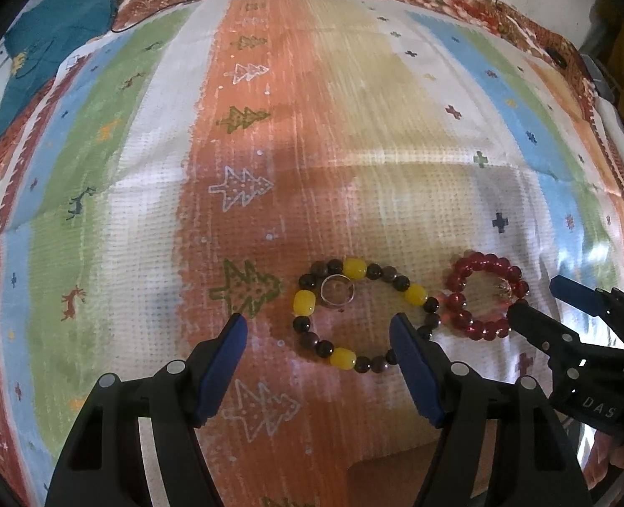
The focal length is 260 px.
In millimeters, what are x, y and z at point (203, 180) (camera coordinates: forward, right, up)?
(158, -73, 49)

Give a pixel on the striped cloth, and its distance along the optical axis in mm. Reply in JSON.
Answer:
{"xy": [271, 166], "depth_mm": 165}

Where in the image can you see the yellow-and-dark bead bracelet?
(366, 315)

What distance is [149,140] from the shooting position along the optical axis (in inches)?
6.47

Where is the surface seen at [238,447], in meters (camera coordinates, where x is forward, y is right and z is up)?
(0.110, -0.042, -0.108)

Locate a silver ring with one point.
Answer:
(336,290)

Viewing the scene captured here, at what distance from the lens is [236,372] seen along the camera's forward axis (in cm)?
12.5

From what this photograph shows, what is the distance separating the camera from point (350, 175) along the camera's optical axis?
0.166m

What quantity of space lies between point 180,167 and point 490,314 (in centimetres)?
24.2

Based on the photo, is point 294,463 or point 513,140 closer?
point 294,463

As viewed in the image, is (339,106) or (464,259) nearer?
(464,259)

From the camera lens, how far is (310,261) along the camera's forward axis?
5.84 inches

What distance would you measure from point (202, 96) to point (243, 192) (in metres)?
0.116

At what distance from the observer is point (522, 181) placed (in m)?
0.177

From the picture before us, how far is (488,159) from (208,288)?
0.796 feet

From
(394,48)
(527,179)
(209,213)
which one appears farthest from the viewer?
(394,48)

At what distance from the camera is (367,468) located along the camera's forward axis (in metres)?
0.113

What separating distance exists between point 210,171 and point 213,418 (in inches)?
6.09

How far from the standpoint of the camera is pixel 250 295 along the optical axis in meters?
0.140

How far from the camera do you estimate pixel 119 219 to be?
143 millimetres
